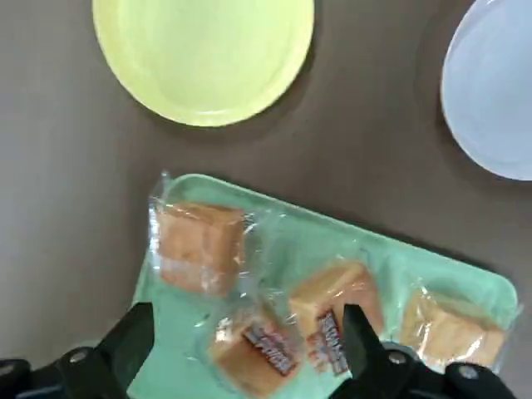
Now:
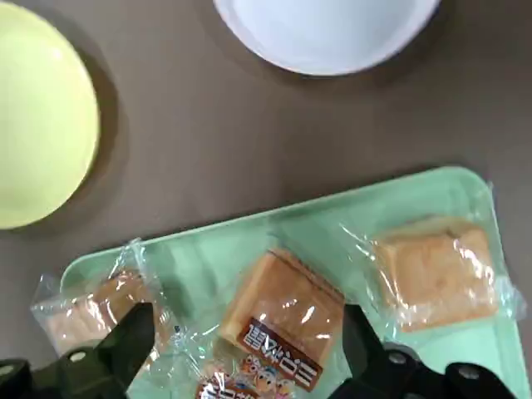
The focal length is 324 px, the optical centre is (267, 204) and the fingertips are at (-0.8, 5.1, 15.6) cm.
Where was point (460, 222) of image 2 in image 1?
[486, 318]
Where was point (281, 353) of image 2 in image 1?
[336, 342]
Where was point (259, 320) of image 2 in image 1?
[333, 309]
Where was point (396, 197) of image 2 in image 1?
[449, 271]
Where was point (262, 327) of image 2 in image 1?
[333, 316]
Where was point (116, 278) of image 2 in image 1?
[227, 212]
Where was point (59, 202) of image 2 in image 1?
[218, 121]
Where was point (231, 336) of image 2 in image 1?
[311, 313]
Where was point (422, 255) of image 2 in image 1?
[456, 329]
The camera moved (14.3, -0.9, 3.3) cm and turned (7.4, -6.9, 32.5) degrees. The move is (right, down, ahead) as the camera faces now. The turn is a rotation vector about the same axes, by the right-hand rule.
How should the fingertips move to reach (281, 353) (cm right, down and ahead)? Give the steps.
In image 1: (336, 342)
Lens distortion: small
With the camera's turn undone = (336, 342) rotated by (-7.4, 6.9, -32.5) degrees = (465, 322)
Shift in x = 465 − 281 = 184 px
Pixels from centre = 465 − 267 = 198 px
Depth = (focal length × move right − pixels from centre × move ahead) / shift = (324 × 14.3 − 198 × 3.3) / 184 = (4633.2 − 653.4) / 184 = 3979.8 / 184 = 21.6 cm
Right of the camera ≈ 0.9 cm
Down from the camera ≈ 10.1 cm
From the fingertips = (right, down, depth) − fingertips = (0.9, 10.1, 21.6) − (-0.8, 5.1, 15.6) = (1.7, 5.0, 6.0) cm
Between the fingers? no
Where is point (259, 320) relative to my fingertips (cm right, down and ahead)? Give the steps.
In image 1: (333, 309)
Lens distortion: small
With the camera's turn undone = (333, 309) rotated by (-7.4, 6.9, -32.5) degrees = (440, 292)
Shift in x = 440 − 259 = 181 px
Pixels from centre = 440 − 267 = 173 px
Depth = (focal length × move right − pixels from centre × move ahead) / shift = (324 × 14.3 − 173 × 3.3) / 181 = (4633.2 − 570.9) / 181 = 4062.3 / 181 = 22.4 cm
Right of the camera = (x − centre x) × depth / focal length = (259 − 267) × 22.4 / 324 = -0.6 cm
Down from the camera = (y − centre y) × depth / focal length = (320 − 204) × 22.4 / 324 = 8.0 cm
From the fingertips = (right, down, depth) − fingertips = (-0.6, 8.0, 22.4) − (-0.8, 5.1, 15.6) = (0.2, 2.9, 6.8) cm
Between the fingers? no
